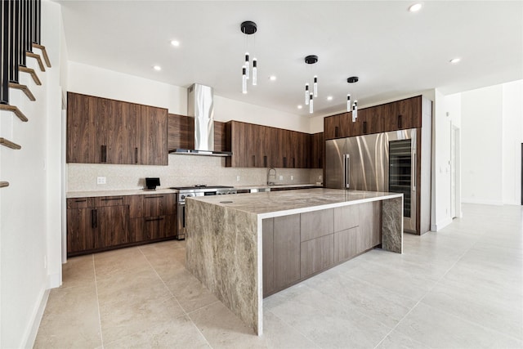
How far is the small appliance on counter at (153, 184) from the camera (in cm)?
402.3
